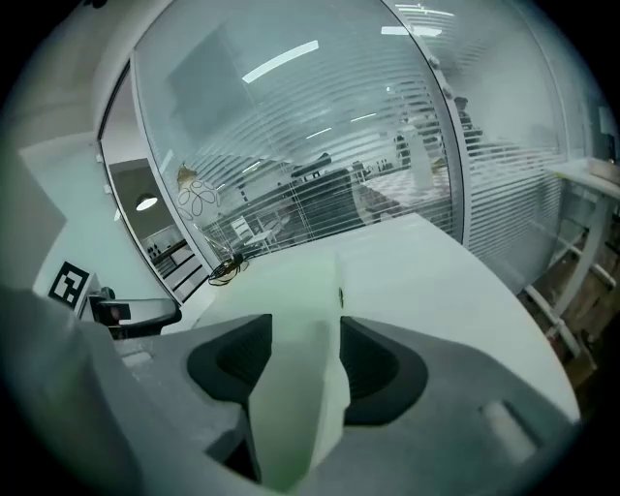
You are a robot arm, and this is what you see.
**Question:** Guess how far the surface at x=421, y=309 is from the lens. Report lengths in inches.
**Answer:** 6.1 inches or so.

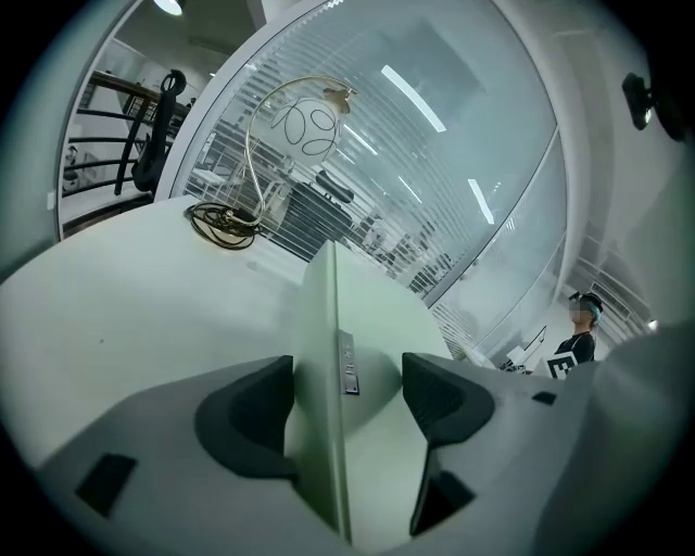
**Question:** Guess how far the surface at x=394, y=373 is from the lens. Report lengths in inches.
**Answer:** 3.5 inches or so.

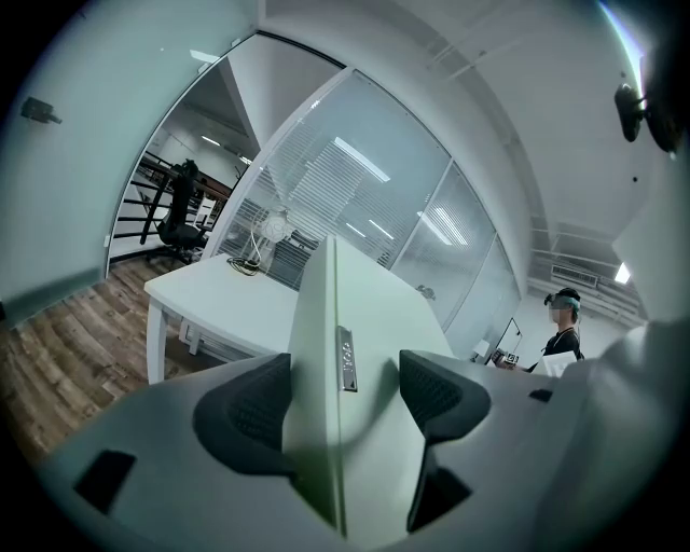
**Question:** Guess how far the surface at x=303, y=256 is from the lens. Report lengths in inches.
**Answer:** 38.1 inches or so.

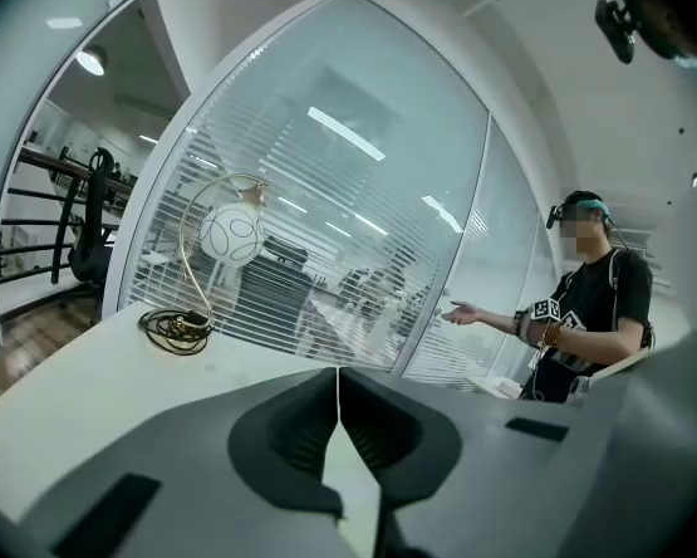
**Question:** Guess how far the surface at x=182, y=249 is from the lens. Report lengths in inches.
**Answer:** 13.0 inches or so.

